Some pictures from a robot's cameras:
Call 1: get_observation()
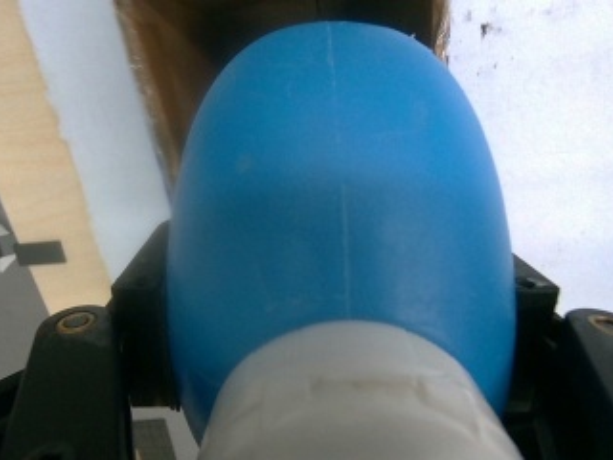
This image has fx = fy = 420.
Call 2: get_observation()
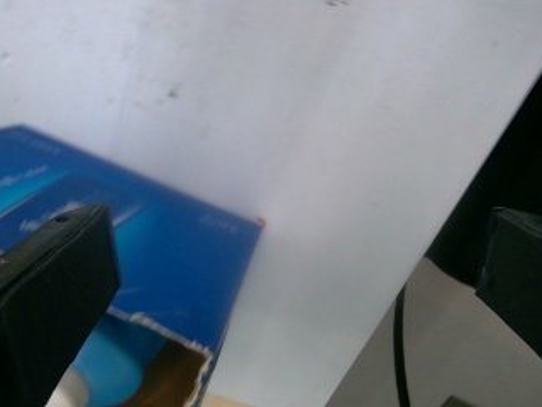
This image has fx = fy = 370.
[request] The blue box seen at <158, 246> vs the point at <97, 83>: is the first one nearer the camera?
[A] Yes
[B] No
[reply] [A]
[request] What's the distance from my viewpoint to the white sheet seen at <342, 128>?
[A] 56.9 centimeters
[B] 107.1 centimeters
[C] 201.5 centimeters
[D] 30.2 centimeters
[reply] [D]
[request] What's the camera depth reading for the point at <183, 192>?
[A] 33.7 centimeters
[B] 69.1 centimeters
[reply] [A]
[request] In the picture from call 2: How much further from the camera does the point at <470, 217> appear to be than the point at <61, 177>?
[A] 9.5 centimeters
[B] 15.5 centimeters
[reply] [B]
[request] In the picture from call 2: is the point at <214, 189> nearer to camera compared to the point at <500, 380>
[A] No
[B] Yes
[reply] [B]
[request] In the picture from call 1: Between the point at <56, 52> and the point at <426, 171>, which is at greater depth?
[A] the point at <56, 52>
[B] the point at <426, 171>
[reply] [A]
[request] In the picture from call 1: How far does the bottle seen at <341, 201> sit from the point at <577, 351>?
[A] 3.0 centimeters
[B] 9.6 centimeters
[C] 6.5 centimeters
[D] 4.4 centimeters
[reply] [D]
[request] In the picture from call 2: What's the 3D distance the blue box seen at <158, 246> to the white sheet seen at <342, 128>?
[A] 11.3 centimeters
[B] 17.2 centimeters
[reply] [B]
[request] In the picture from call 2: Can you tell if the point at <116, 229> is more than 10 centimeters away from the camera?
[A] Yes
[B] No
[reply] [A]
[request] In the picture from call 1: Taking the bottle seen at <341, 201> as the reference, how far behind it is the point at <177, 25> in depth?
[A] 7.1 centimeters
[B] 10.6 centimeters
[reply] [B]
